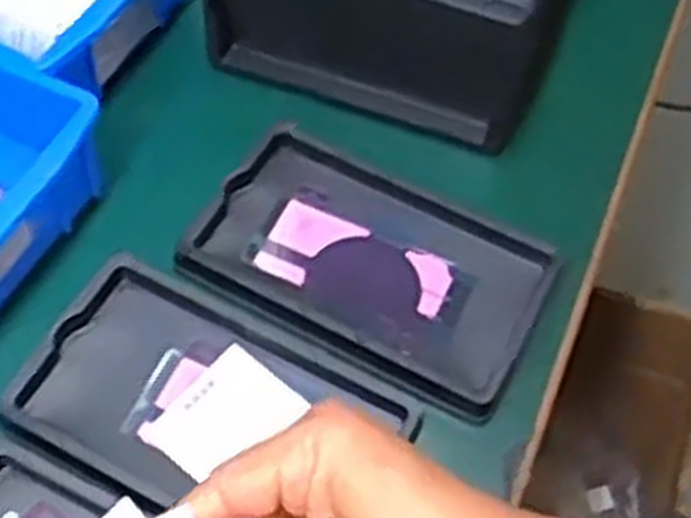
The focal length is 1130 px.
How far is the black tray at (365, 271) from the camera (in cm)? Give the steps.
Edges: (221, 190), (527, 342)
True size ≈ 16.0 cm
Size in the image = sqrt((527 - 221)^2 + (342 - 190)^2) = 342 px
Depth = focal length * true size / size in the image = 1130 * 16.0 / 342 = 52.9 cm
